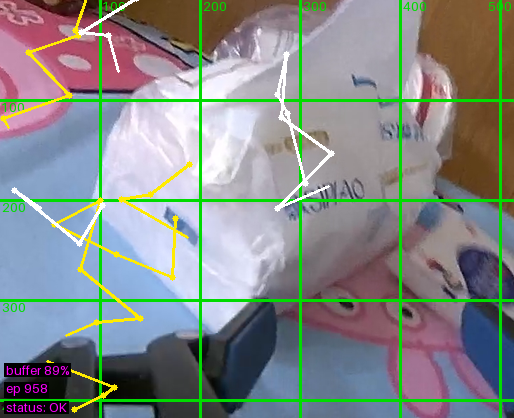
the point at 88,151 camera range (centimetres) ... 23
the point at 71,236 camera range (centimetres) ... 19
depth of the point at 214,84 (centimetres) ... 17
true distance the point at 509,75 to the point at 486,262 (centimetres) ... 25
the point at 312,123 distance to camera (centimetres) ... 18
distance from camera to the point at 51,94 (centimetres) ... 26
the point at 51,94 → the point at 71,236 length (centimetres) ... 11
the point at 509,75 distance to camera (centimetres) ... 44
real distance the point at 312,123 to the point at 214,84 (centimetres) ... 4
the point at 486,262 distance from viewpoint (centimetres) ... 27
